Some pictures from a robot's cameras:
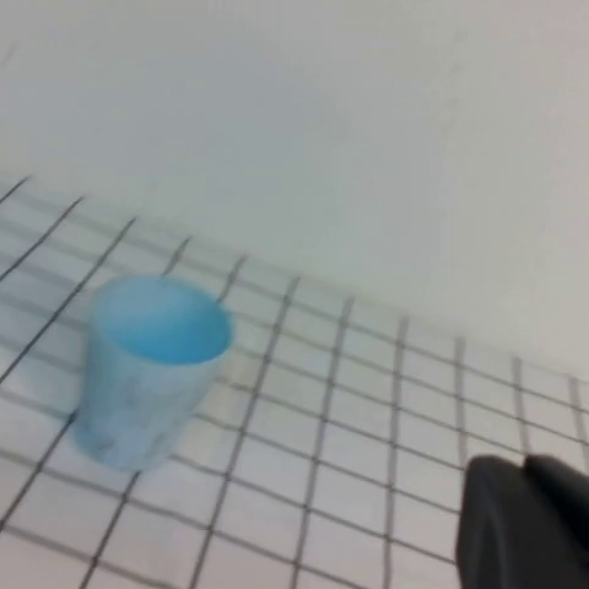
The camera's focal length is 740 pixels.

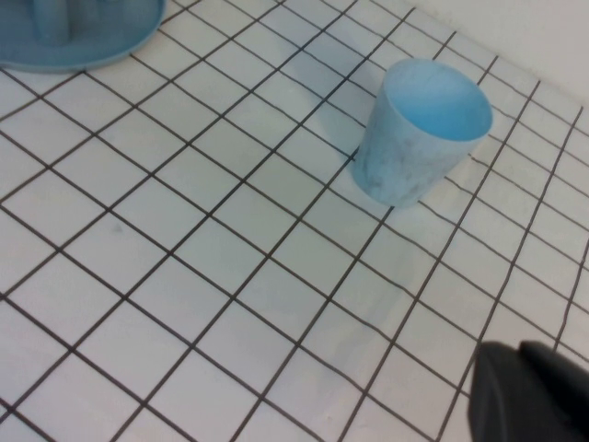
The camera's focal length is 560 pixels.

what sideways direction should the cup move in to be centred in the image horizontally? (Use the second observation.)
left

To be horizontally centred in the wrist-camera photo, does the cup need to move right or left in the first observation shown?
right

